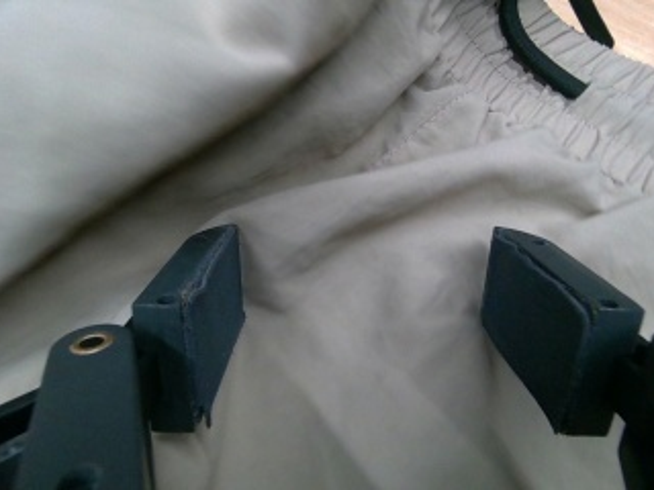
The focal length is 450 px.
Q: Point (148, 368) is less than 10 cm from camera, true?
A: yes
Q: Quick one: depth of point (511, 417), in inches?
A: approx. 3.9 in
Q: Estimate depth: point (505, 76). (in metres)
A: approx. 0.167 m
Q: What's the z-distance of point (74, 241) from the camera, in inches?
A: approx. 4.6 in
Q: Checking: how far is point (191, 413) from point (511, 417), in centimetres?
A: approx. 7.0 cm
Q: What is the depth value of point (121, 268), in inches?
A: approx. 4.6 in
